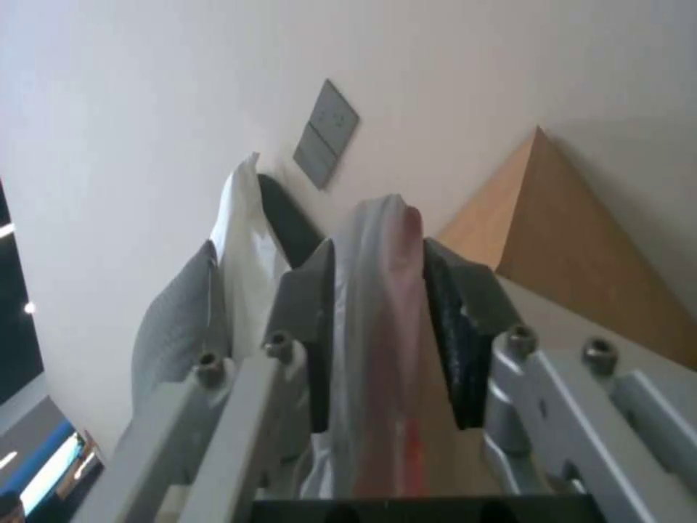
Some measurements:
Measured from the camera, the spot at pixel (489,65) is 21.5 inches away.
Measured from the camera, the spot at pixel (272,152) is 33.4 inches away.
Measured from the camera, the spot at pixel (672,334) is 18.8 inches away.
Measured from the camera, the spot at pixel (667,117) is 18.4 inches away.
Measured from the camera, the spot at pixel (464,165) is 24.6 inches away.
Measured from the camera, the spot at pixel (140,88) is 39.5 inches away.
